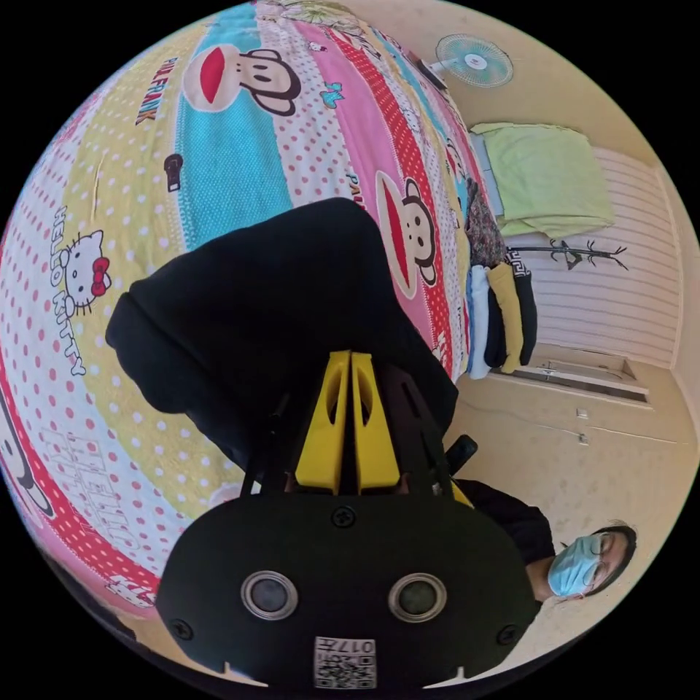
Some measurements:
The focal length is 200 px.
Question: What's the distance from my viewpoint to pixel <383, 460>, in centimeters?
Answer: Approx. 6.6 cm.

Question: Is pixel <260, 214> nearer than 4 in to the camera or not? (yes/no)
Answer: No.

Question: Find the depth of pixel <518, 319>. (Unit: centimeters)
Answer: Approx. 43.1 cm.

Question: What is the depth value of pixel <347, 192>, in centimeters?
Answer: Approx. 19.0 cm.

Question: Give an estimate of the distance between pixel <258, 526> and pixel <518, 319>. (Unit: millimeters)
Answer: Approx. 620 mm.

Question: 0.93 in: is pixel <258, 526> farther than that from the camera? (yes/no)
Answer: Yes.

